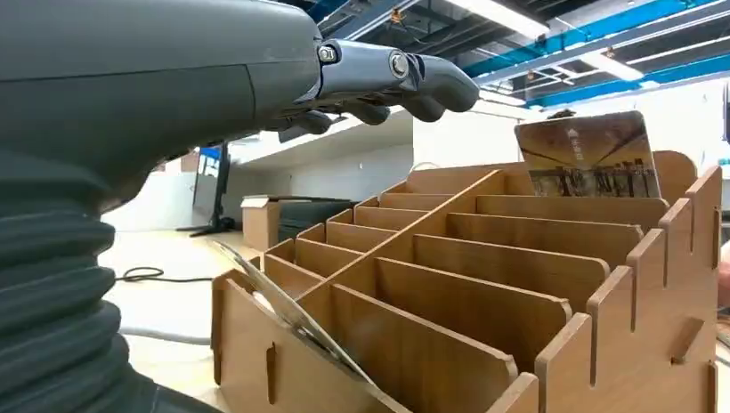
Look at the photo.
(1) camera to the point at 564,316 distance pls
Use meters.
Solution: 0.105 m
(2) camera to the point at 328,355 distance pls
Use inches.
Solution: 4.9 in
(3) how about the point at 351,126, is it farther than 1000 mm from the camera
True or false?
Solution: false
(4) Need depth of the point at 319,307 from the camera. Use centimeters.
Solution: 16.5 cm
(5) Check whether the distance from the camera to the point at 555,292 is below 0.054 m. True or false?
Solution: false
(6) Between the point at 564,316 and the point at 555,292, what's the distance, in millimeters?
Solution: 27 mm
